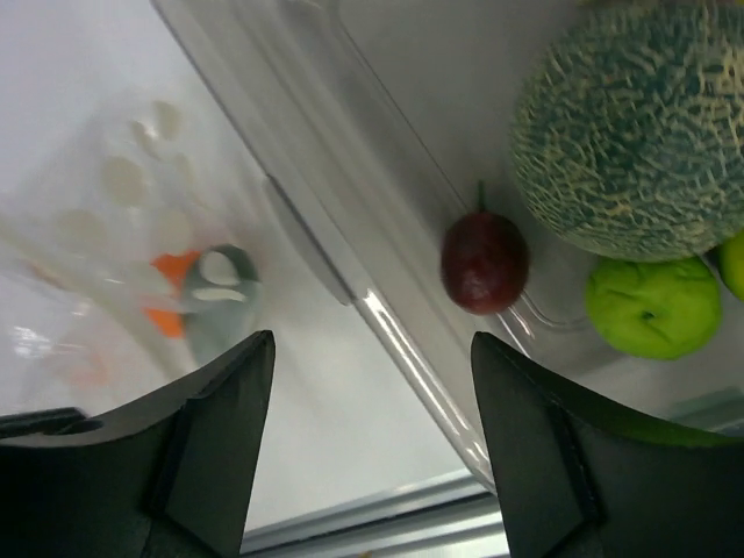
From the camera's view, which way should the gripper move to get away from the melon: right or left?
left

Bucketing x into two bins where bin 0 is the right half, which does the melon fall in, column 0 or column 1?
column 0

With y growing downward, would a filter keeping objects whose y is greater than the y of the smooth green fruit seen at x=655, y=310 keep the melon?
no

